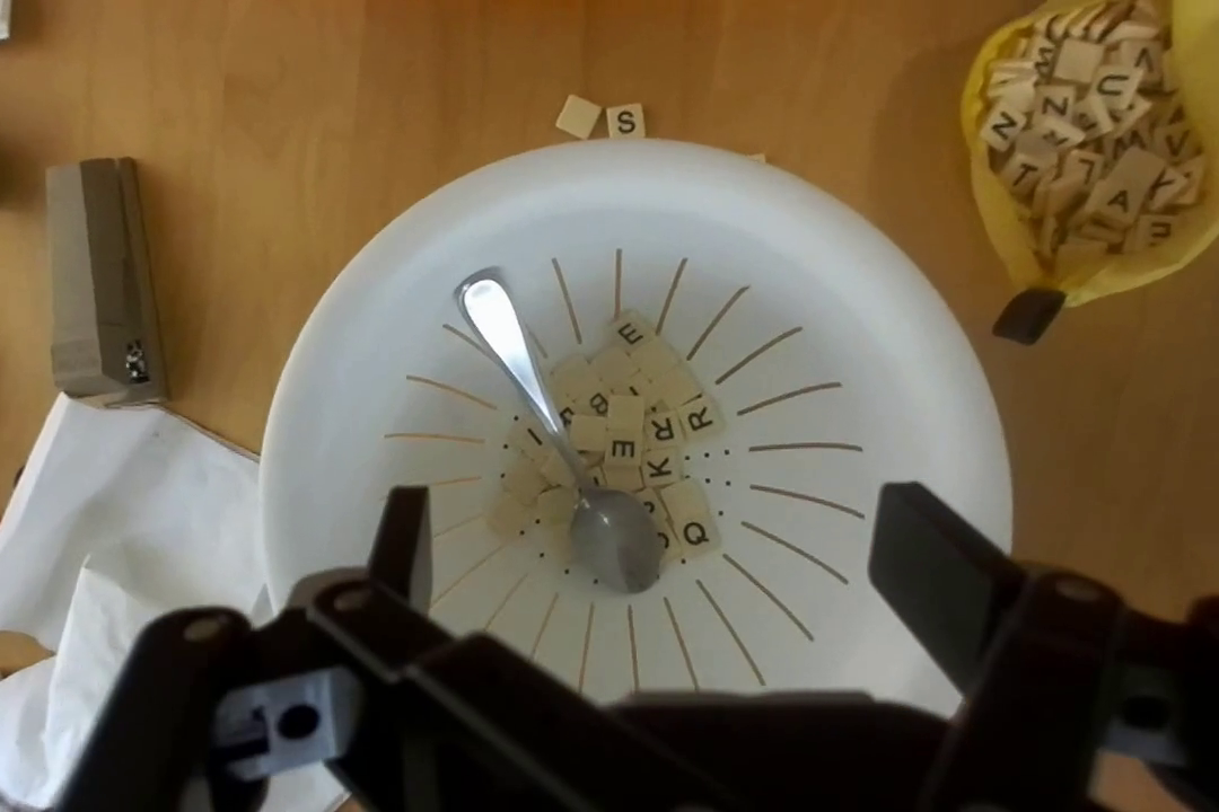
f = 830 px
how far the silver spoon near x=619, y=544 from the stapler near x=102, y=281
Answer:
Roughly 307mm.
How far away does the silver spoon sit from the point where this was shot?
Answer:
I'd say 412mm.
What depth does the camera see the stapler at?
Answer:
The stapler sits about 445mm away.
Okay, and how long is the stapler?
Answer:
It's 135mm long.
